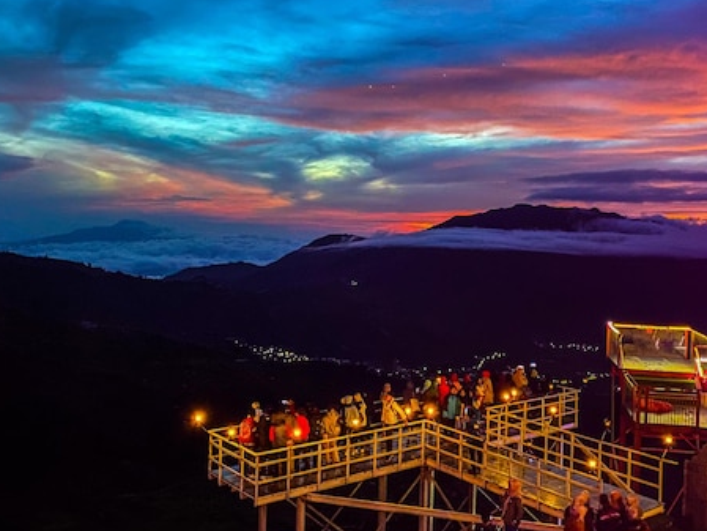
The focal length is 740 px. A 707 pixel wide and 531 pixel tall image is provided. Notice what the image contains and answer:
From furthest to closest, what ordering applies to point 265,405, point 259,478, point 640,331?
point 265,405 → point 640,331 → point 259,478

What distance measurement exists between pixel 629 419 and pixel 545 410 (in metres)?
3.60

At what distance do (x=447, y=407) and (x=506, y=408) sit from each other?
2.24m

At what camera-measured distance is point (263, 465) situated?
18997 mm

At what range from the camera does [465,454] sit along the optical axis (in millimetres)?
21625

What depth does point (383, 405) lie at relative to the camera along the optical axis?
2175 centimetres

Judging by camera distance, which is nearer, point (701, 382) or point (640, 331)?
point (701, 382)

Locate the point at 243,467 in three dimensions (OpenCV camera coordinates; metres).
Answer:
(-2.81, 5.17, 19.30)

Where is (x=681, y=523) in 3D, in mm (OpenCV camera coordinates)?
(9314, 7364, 20730)

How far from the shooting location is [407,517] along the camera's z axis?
3650 centimetres

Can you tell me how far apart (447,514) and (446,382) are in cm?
396

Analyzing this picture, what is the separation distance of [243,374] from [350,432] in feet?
198

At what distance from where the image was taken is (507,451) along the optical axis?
20400 millimetres

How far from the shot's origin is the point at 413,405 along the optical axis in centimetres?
2279

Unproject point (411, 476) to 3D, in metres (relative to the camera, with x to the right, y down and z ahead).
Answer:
(3.46, 12.46, 43.81)

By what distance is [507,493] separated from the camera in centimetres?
1698

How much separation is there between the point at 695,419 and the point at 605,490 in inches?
198

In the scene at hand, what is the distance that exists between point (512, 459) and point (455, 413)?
368 cm

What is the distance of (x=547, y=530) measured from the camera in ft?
63.8

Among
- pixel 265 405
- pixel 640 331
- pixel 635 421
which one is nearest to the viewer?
pixel 635 421

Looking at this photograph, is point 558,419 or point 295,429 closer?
point 295,429

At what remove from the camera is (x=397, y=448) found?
2075cm

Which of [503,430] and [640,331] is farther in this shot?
[640,331]
